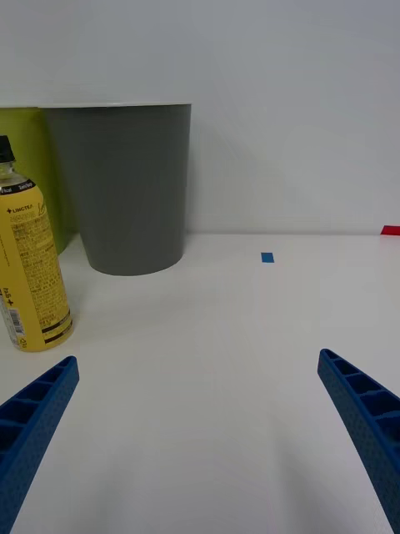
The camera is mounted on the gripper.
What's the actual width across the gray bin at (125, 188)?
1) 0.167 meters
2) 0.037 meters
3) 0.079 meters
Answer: 1
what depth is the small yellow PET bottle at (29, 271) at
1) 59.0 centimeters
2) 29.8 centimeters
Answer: 2
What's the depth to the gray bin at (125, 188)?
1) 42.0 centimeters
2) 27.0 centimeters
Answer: 1
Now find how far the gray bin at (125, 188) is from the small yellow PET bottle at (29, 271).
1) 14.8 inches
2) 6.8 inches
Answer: 2
